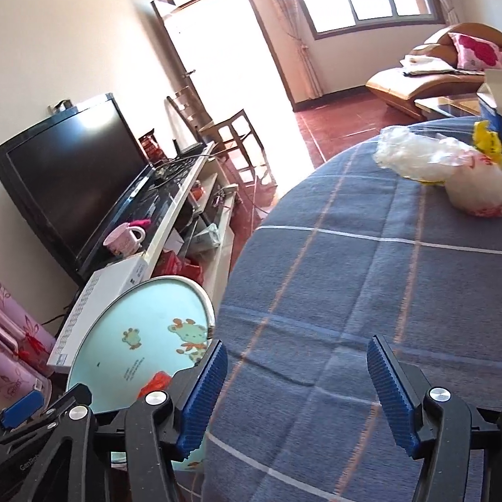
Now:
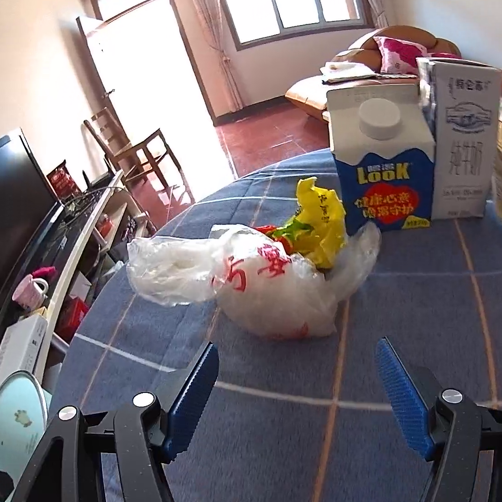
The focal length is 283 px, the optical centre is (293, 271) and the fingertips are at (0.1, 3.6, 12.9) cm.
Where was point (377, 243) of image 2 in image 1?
out of view
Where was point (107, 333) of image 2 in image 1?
[310, 220]
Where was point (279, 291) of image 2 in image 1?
[489, 177]
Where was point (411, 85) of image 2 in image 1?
out of view
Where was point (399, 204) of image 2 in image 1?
out of view
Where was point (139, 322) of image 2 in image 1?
[347, 211]
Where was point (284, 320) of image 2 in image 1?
[491, 196]
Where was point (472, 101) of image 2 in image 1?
out of view
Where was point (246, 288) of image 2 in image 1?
[474, 167]
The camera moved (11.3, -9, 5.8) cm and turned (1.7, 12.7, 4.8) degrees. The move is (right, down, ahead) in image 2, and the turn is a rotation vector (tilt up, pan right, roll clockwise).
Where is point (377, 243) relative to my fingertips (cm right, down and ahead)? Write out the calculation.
Match in image 1: out of view, so can't triangulate
Depth by eye ≈ 19.5 cm
Right of the camera ≈ 6.0 cm
Down from the camera ≈ -2.0 cm
From the fingertips = (right, down, depth) - fingertips = (6.0, -2.0, 19.5) - (0.1, 3.6, 12.9) = (5.9, -5.6, 6.6) cm
Between the fingers? no
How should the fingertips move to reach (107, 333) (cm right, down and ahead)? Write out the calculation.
Match in image 1: (310, 220)
Lens distortion: too large to triangulate
Depth by eye ≈ 19.9 cm
Right of the camera ≈ -15.9 cm
Down from the camera ≈ 5.3 cm
From the fingertips = (right, down, depth) - fingertips = (-15.9, 5.3, 19.9) - (0.1, 3.6, 12.9) = (-16.0, 1.7, 7.0) cm
Between the fingers? no
